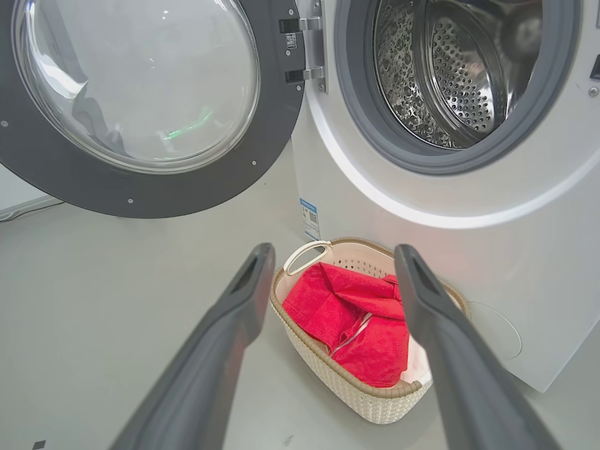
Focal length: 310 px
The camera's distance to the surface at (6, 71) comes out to 37.3 centimetres.
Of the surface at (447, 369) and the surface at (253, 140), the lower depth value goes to the surface at (447, 369).
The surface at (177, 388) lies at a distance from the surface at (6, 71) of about 49.0 centimetres.
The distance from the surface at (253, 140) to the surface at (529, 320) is 50.2 centimetres.
